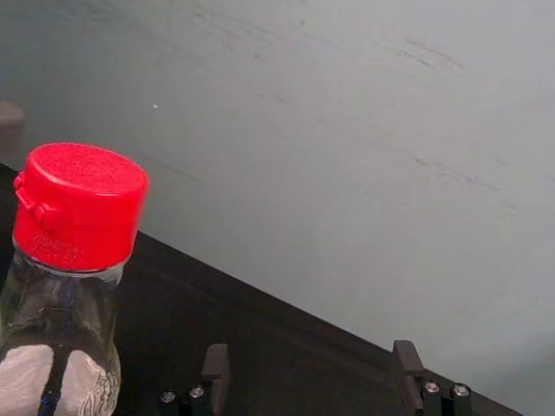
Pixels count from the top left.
> Could you estimate how far pixel (0, 88) is from the camera? Roughly is fine. Reply in plain English.
The depth of pixel (0, 88) is 73 cm.
> Which lies at the greater depth: pixel (377, 7) or pixel (99, 164)? Reply in plain English.
From the camera's viewpoint, the farther of pixel (377, 7) and pixel (99, 164) is pixel (377, 7).
> Say the depth of pixel (52, 68). Roughly is fine. Reply in plain English.
Relative to the camera, pixel (52, 68) sits at a depth of 70 cm.
> What's the depth to pixel (386, 197)? Roughly is fine. Reply in plain English.
The camera is separated from pixel (386, 197) by 66 cm.
